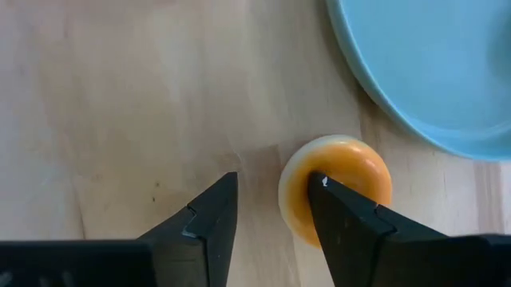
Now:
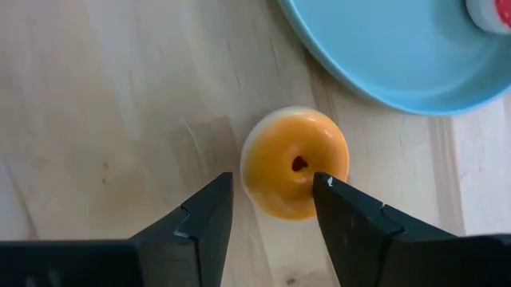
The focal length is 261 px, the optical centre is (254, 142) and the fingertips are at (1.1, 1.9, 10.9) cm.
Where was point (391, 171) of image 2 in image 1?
[433, 211]
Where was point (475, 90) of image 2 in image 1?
out of view
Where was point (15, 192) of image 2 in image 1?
[75, 203]
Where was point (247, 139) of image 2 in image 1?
[287, 163]
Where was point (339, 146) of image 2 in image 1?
[381, 175]
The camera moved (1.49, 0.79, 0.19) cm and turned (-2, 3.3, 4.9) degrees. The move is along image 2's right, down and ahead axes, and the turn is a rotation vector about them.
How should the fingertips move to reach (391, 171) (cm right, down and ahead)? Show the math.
Same point in image 1: (433, 211)
Lens distortion: small
Corrected for the turn = (433, 211) rotated by (2, -3.3, -4.9) degrees = (415, 185)
Disparity in x = 415 − 391 = 24 px
Pixels from centre = 415 − 254 = 161 px
Depth = (focal length × move right − pixels from centre × move ahead) ÷ disparity = (261 × 1.49 − 161 × 0.19) ÷ 24 = (388.89 − 30.59) ÷ 24 = 358.3 ÷ 24 = 14.9 cm
Right of the camera = (x − centre x) × depth ÷ focal length = (391 − 254) × 14.9 ÷ 261 = 7.8 cm
Down from the camera = (y − centre y) × depth ÷ focal length = (171 − 142) × 14.9 ÷ 261 = 1.7 cm
Offset = (right, down, depth) − fingertips = (7.8, 1.7, 14.9) − (1.1, 1.9, 10.9) = (6.7, -0.2, 4.0) cm
Between the fingers? no
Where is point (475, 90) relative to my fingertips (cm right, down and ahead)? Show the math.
Same point in image 1: out of view, so can't triangulate
Estimated depth ≈ 13.7 cm
Right of the camera ≈ 11.8 cm
Down from the camera ≈ -2.8 cm
Offset = (right, down, depth) − fingertips = (11.8, -2.8, 13.7) − (1.1, 1.9, 10.9) = (10.7, -4.7, 2.8) cm
Between the fingers? no
